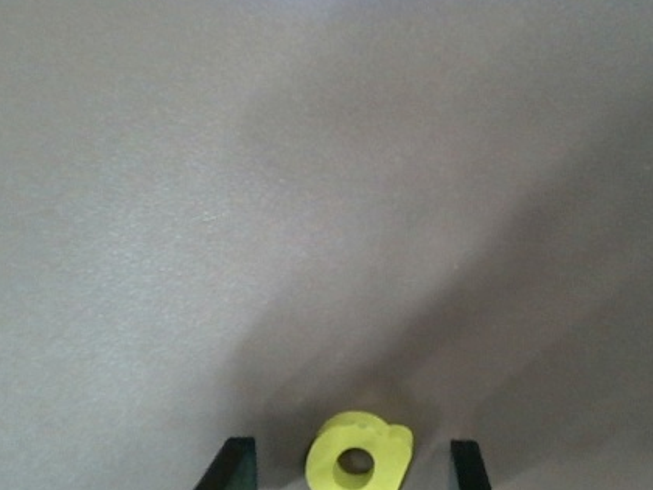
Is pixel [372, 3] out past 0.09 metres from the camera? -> yes
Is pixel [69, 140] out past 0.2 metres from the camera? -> no
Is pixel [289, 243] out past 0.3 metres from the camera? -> no
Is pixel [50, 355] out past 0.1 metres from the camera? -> yes
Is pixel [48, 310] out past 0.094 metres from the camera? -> yes
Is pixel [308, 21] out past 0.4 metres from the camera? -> no
